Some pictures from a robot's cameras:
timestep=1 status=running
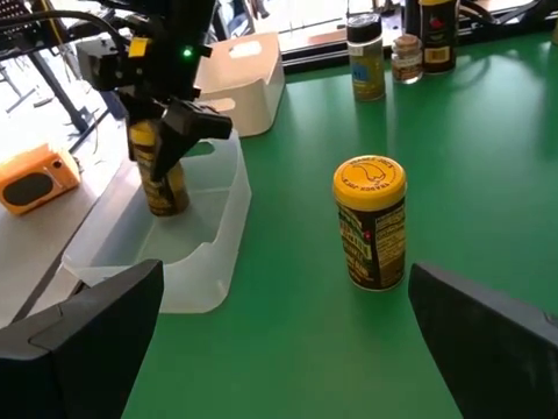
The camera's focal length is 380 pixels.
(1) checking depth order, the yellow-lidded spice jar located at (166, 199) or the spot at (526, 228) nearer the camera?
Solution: spot at (526, 228)
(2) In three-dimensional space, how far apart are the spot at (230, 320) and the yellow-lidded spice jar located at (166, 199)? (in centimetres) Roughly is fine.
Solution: 17
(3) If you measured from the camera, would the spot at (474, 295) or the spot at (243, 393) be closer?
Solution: spot at (474, 295)
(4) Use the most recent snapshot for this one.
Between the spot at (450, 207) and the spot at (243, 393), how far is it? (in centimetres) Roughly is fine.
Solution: 25
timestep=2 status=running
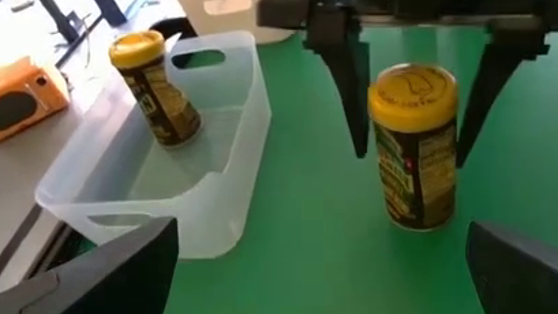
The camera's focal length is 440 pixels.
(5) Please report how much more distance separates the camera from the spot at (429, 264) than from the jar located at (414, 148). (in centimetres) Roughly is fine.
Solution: 4
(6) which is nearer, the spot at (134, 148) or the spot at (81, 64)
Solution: spot at (134, 148)
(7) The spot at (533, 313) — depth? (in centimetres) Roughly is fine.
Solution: 8
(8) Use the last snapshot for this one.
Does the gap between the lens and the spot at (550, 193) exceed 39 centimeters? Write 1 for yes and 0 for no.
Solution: 0
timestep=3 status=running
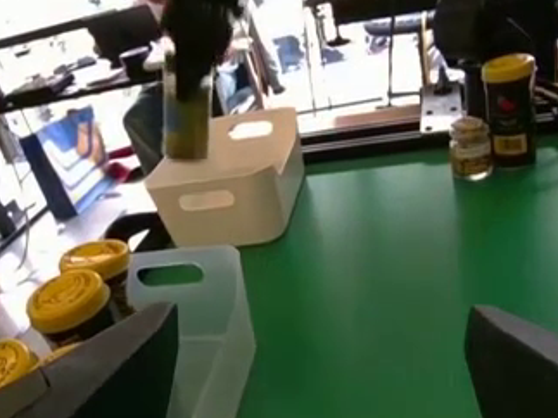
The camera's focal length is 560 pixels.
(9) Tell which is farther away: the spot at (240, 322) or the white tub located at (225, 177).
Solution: white tub located at (225, 177)
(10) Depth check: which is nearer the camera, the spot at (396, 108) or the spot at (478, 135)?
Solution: spot at (478, 135)
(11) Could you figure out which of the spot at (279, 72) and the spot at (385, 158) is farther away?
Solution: spot at (279, 72)
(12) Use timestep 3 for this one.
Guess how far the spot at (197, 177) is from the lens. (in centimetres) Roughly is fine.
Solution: 56
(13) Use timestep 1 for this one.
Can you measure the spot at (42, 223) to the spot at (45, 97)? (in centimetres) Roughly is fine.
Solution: 190
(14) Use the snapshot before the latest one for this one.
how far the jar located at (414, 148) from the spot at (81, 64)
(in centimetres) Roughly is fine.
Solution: 288
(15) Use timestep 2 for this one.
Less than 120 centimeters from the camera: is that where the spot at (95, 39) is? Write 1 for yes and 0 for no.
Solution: 0
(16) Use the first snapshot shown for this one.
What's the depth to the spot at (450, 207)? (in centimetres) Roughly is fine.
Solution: 37
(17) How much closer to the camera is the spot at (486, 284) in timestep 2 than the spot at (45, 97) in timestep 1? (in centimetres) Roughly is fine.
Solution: 336
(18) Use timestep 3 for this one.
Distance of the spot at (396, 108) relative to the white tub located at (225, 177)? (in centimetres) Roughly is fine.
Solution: 34
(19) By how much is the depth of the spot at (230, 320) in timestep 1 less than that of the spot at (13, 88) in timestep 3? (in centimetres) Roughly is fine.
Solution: 181
